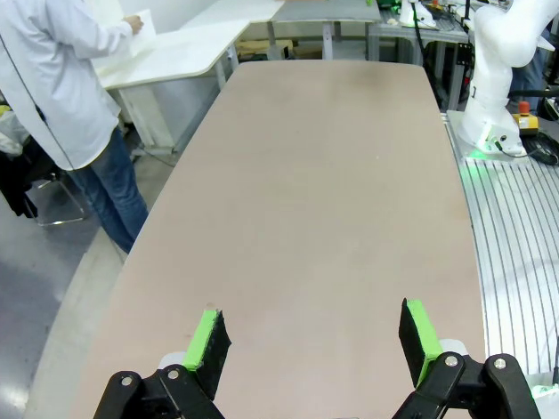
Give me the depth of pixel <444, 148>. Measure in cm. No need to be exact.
63
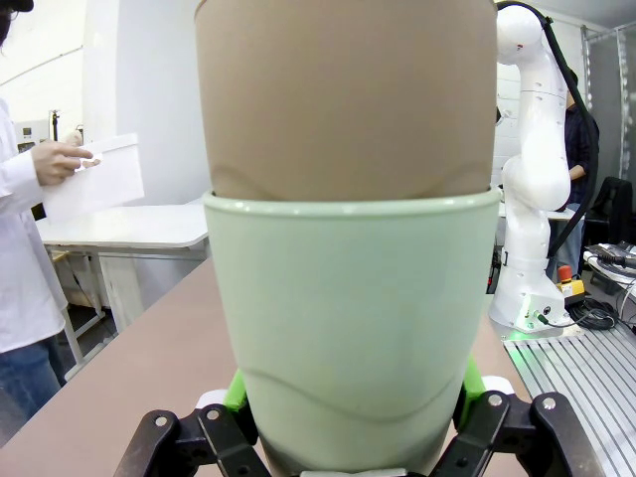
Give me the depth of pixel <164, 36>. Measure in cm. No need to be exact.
196
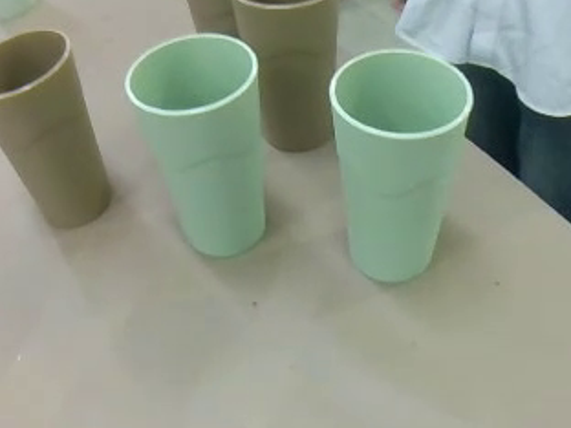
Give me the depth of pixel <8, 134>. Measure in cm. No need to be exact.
47
